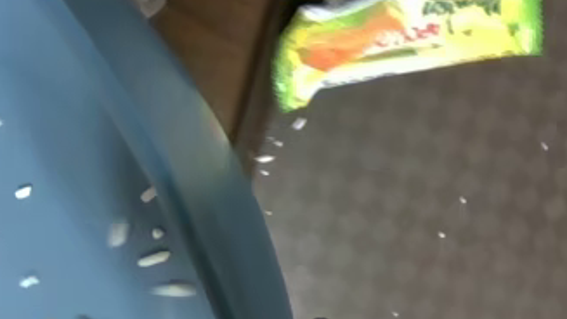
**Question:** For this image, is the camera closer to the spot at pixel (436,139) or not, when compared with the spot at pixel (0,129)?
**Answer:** no

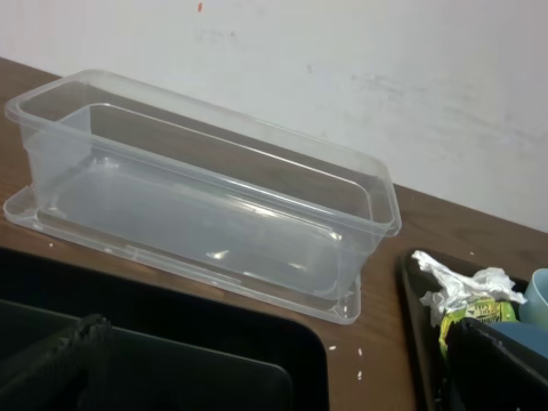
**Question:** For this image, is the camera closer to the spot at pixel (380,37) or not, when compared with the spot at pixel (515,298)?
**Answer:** no

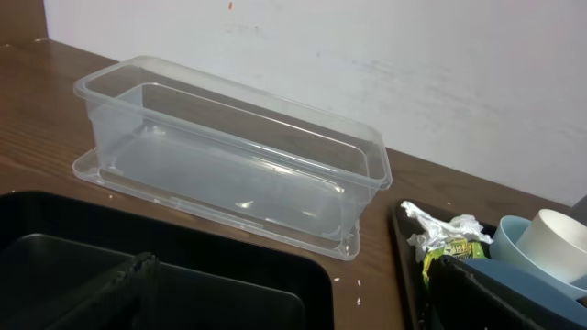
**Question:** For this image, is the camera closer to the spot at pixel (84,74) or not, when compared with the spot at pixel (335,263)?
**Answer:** no

